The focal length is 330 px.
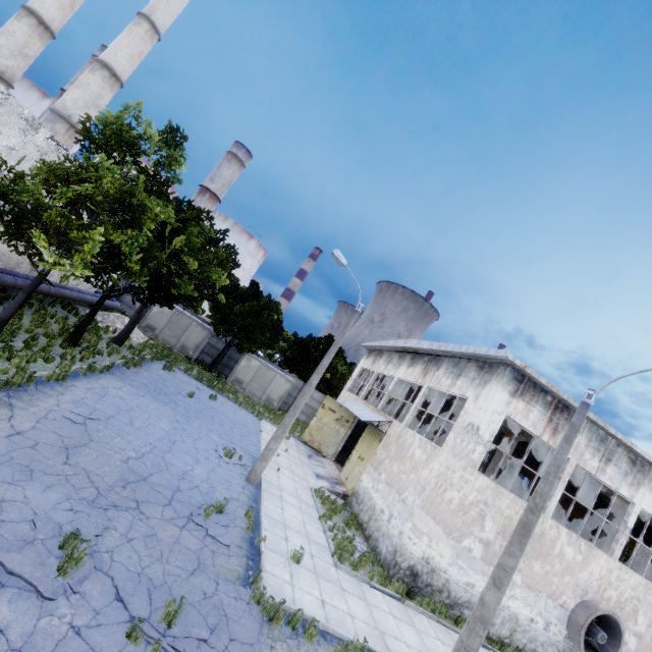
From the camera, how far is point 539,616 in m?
13.5

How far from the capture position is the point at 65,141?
29406 mm

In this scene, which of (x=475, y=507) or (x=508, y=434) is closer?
(x=475, y=507)

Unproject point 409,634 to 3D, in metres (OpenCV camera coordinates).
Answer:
(2.58, 9.59, 10.15)

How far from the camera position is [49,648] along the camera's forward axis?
4.58 m

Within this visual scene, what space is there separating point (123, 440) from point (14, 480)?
156 inches

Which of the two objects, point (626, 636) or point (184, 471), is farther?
point (626, 636)

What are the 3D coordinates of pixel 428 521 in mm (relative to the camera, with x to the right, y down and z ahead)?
(3997, 7616, 12727)

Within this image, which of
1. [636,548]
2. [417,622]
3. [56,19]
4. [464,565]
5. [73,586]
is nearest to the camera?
[73,586]

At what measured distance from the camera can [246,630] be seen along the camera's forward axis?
677 cm

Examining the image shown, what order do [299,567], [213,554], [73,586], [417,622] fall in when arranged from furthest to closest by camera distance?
[417,622] > [299,567] > [213,554] > [73,586]

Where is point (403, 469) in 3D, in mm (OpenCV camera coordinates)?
(3769, 6922, 15766)

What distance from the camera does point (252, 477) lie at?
13.4 metres

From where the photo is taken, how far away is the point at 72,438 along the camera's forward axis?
9.23m

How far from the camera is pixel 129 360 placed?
18.7 metres

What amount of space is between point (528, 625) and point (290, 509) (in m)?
10.9

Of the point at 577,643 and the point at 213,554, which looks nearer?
the point at 213,554

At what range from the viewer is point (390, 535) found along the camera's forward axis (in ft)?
45.6

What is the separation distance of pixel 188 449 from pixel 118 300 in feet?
82.4

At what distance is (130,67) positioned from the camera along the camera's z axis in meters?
31.1

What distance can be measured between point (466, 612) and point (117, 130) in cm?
2213

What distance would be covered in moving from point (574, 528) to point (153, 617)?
5424cm

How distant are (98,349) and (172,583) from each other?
13734 mm
